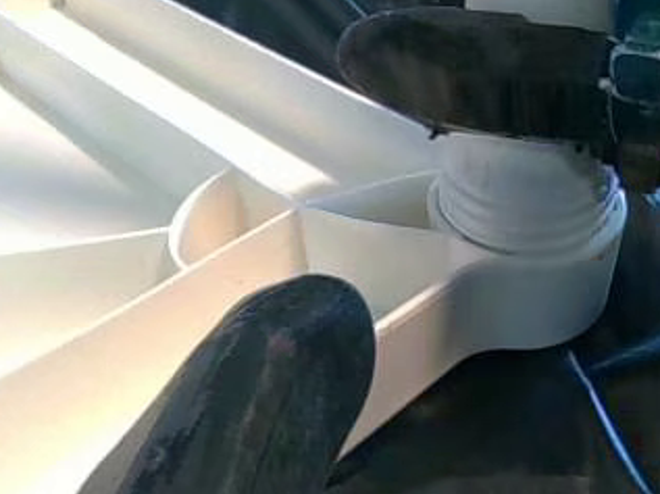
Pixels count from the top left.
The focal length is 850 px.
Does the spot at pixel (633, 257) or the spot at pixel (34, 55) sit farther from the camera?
Depth comparison of the spot at pixel (633, 257) and the spot at pixel (34, 55): the farther is the spot at pixel (34, 55).
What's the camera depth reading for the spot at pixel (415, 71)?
In this image, the depth of the spot at pixel (415, 71) is roughly 188 mm.
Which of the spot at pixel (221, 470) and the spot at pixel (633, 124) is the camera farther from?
Of the spot at pixel (221, 470) and the spot at pixel (633, 124), the one with the larger depth is the spot at pixel (633, 124).
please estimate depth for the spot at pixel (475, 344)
The distance between the camera and the spot at pixel (475, 344) comes out to 219 mm.
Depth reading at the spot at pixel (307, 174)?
The camera is separated from the spot at pixel (307, 174) by 293 mm.
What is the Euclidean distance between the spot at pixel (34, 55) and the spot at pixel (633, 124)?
Going straight from the spot at pixel (34, 55) to the spot at pixel (633, 124) covers 247 mm.
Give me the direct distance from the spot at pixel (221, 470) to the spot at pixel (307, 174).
The estimated distance from the spot at pixel (307, 174) to the spot at pixel (221, 470) is 231 mm.
